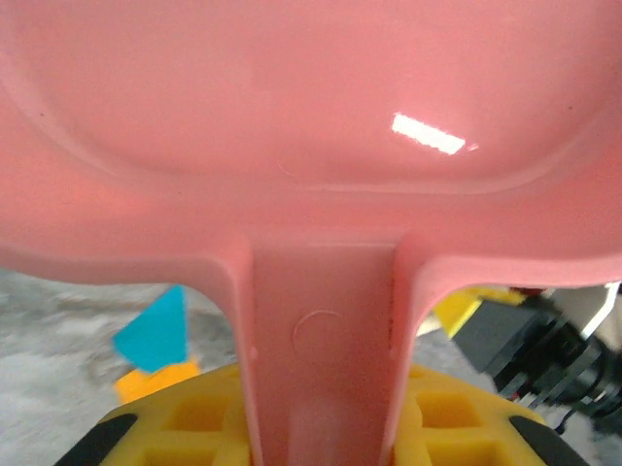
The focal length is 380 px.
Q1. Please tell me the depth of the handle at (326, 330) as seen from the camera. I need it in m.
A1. 0.057

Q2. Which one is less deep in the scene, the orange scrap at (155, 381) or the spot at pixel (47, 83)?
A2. spot at pixel (47, 83)

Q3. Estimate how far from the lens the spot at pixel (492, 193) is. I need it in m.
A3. 0.073

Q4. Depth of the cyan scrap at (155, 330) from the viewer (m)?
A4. 0.366

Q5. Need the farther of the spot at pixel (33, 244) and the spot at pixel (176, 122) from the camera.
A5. spot at pixel (176, 122)

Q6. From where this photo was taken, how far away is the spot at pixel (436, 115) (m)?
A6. 0.076

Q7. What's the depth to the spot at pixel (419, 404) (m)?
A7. 0.069

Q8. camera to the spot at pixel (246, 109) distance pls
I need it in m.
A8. 0.077

